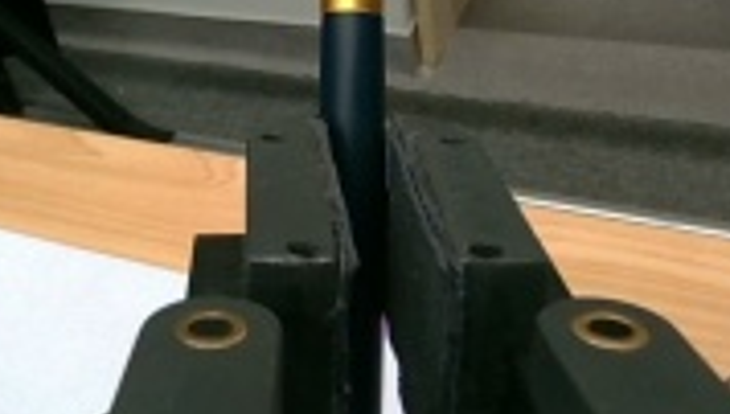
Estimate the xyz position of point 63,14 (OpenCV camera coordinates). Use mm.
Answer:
(-622, -396, 1762)

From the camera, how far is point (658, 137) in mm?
1370

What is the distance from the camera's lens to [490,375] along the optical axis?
0.078 m

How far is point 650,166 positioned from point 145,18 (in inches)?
38.05

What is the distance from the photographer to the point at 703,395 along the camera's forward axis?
65 mm

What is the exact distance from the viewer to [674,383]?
0.066m

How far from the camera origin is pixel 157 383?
0.207ft

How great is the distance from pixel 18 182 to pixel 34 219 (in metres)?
0.036

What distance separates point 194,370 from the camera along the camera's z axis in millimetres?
65

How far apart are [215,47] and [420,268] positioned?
5.485 ft

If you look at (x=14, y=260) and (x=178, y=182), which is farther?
(x=178, y=182)

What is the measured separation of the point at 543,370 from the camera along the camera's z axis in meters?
0.070

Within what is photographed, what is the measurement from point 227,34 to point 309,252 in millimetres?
1633

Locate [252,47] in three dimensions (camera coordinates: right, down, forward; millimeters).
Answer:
(-214, -301, 1649)

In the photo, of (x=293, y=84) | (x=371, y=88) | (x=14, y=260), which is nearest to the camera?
(x=371, y=88)

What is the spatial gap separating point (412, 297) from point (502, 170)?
1285 mm

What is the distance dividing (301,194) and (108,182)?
39.0 cm

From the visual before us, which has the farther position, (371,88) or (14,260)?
(14,260)

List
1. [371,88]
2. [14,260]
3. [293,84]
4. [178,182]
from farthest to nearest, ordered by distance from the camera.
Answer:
1. [293,84]
2. [178,182]
3. [14,260]
4. [371,88]

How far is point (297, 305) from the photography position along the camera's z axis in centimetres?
7.5

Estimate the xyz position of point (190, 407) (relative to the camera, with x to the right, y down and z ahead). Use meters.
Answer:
(-0.012, 0.014, 0.061)

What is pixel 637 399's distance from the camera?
2.51 inches
